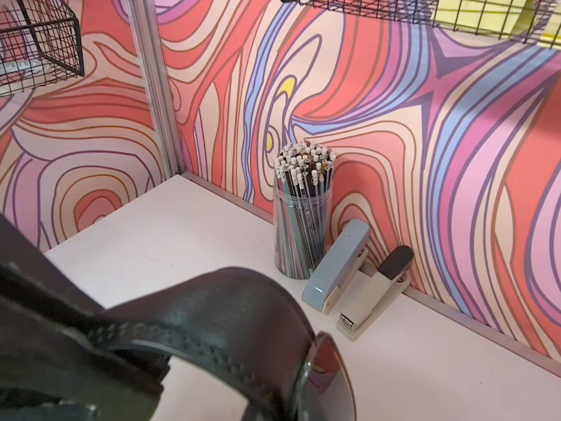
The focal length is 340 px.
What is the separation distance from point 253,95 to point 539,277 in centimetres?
49.0

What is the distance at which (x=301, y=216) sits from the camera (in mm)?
480

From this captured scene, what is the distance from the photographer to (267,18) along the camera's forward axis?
508 mm

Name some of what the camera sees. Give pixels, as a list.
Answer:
- buckle [332,382]

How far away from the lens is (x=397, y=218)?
523mm

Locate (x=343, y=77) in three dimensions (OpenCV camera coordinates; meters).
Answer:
(0.088, -0.173, 0.478)

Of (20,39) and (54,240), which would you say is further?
(54,240)

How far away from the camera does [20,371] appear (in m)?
0.07

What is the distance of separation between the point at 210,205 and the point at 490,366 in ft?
1.73

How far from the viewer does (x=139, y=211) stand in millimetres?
681

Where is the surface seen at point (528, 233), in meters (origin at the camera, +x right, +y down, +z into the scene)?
(0.311, 0.027, 0.422)

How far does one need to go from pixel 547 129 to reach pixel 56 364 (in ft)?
1.51

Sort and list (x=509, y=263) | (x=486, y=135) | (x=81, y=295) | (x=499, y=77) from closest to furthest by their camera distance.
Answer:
(x=81, y=295), (x=499, y=77), (x=486, y=135), (x=509, y=263)

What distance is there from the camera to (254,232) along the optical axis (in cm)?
63.6

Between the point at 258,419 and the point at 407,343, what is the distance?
445 millimetres

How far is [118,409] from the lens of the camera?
94mm

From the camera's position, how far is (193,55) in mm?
635

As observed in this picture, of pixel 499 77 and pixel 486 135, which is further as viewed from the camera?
pixel 486 135
